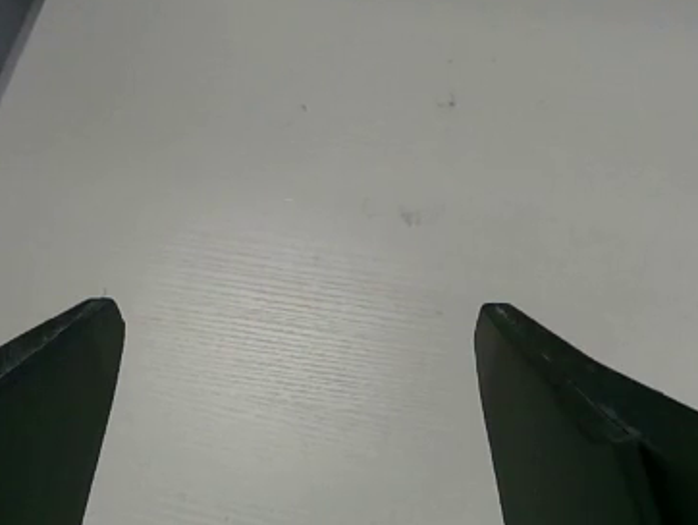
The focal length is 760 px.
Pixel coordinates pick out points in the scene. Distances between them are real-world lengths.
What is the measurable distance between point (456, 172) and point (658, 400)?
0.380 m

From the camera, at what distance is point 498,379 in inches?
5.21

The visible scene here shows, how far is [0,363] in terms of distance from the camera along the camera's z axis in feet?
0.345

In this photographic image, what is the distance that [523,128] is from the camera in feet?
1.586

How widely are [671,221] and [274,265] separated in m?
0.241

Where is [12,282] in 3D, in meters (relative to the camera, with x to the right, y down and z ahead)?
(-0.193, 0.011, 0.424)

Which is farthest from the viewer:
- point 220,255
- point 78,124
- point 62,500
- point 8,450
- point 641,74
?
point 641,74

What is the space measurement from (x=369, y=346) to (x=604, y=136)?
0.682 ft

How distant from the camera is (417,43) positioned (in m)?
0.507

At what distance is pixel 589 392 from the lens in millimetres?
97

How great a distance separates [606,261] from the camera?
0.448 metres

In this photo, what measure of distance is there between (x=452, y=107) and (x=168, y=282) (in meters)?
0.212

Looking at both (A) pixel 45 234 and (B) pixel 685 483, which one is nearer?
(B) pixel 685 483

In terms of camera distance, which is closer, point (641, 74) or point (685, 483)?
point (685, 483)

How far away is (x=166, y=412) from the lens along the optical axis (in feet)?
1.312

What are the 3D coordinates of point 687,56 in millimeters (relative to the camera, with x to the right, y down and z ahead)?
(230, -140, 513)

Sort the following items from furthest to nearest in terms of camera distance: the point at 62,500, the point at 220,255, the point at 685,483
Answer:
the point at 220,255 → the point at 62,500 → the point at 685,483

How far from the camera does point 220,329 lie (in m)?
0.420

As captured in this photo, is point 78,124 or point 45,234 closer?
point 45,234

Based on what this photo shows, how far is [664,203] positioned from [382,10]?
0.225m

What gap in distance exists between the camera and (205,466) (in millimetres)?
390

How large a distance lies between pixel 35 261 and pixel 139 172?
8.1 cm

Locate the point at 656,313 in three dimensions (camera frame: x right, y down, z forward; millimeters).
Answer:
(175, 29, 437)
